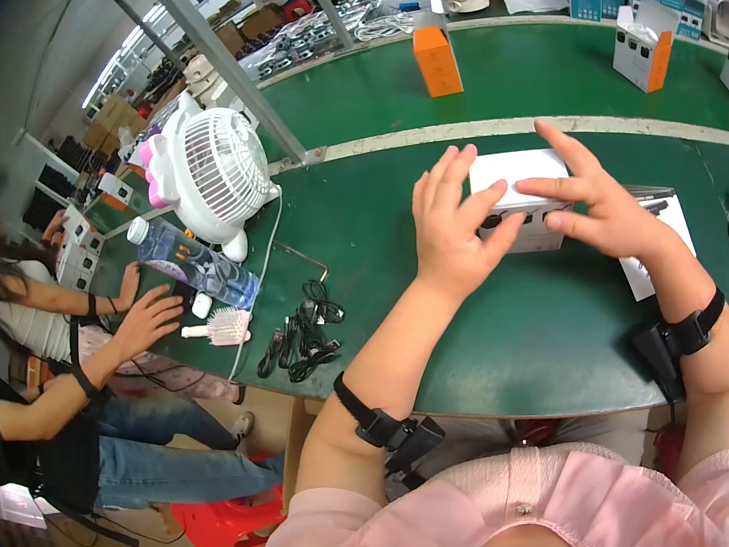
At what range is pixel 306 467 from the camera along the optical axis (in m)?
0.262

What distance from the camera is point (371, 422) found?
27.7 centimetres

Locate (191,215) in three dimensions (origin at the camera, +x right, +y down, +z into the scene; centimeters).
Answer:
(-24.6, -8.0, 38.7)

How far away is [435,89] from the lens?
19.47 inches

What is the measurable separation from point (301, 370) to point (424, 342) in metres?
0.187

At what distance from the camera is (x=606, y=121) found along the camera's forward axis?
343 mm

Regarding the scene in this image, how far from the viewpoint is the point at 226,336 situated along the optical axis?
46.4cm

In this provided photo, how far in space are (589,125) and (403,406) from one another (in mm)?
486

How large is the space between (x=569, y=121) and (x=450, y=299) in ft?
1.215

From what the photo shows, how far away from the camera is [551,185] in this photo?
228mm

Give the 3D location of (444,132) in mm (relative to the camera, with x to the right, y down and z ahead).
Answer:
(124, -227, 455)

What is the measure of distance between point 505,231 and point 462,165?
0.072 meters

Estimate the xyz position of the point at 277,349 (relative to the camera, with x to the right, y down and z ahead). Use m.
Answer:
(-0.125, 0.107, 0.426)

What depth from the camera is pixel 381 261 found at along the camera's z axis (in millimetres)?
414

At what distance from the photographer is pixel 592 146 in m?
0.351

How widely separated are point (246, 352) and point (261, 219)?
0.240 metres

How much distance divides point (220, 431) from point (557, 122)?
4.811ft

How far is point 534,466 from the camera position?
205 mm
